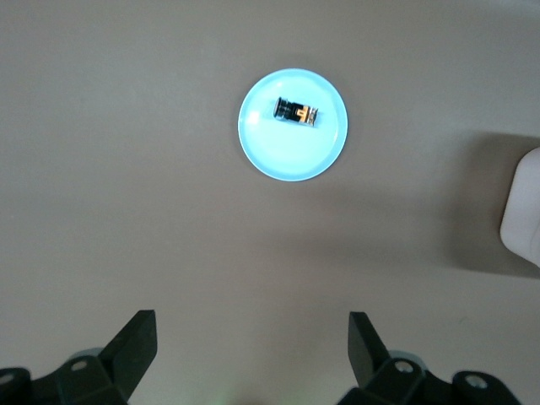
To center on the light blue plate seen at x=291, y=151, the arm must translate right.
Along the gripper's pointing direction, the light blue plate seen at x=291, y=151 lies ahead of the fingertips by 42.1cm.
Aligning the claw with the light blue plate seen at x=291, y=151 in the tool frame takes 4.3cm right and 12.1cm up.
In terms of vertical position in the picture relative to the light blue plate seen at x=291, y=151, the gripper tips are further down.
